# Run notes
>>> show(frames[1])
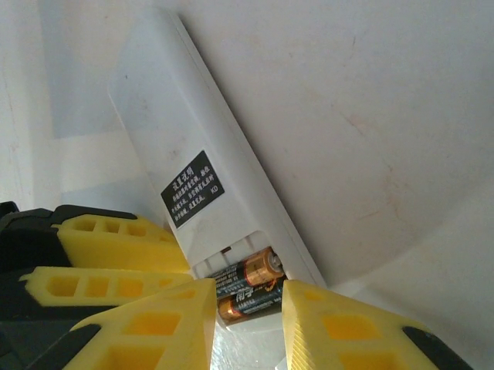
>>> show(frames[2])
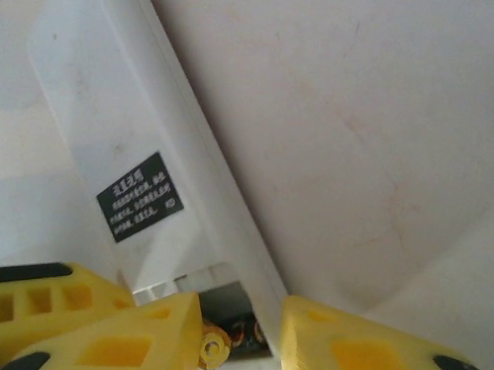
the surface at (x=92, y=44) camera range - 115mm.
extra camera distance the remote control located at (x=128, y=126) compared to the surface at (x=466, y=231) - 29mm.
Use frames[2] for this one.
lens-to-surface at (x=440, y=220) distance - 85mm.
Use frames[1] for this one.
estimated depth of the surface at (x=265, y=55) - 104mm.
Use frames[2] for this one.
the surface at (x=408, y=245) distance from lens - 90mm.
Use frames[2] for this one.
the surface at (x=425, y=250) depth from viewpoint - 88mm.
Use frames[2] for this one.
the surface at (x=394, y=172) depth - 89mm.
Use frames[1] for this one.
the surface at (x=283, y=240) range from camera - 99mm.
